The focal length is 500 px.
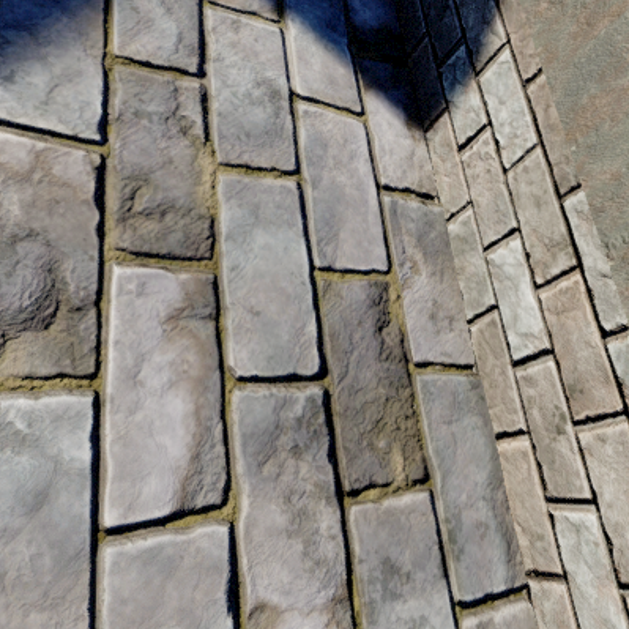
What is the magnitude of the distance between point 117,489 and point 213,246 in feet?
2.16

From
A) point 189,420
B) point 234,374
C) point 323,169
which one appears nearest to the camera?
point 189,420

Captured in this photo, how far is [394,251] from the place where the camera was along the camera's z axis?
1655 mm

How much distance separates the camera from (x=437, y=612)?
4.12 ft

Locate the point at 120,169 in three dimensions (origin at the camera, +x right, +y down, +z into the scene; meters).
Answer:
(-0.51, -0.39, 1.36)

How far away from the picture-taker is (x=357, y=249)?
62.1 inches

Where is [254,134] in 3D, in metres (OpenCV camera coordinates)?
(-0.18, -0.56, 1.57)

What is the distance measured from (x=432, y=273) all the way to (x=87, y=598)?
128 centimetres

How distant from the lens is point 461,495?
140cm

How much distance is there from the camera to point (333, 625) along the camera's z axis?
3.81ft

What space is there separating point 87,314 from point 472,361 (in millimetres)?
1133

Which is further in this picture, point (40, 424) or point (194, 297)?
point (194, 297)

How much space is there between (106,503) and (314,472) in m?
0.48

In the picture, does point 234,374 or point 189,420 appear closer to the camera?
point 189,420

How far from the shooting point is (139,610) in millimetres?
1006

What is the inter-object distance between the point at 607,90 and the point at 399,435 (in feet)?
3.41

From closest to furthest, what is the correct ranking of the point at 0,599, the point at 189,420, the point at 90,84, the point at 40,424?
the point at 0,599
the point at 40,424
the point at 189,420
the point at 90,84

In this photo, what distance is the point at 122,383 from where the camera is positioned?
1158 millimetres

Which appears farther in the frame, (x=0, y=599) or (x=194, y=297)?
(x=194, y=297)

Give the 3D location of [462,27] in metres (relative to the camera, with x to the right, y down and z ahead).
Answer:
(0.52, -1.00, 1.74)

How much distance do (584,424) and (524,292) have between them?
401mm

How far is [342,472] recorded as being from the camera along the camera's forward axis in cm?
132

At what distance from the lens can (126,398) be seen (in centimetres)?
115
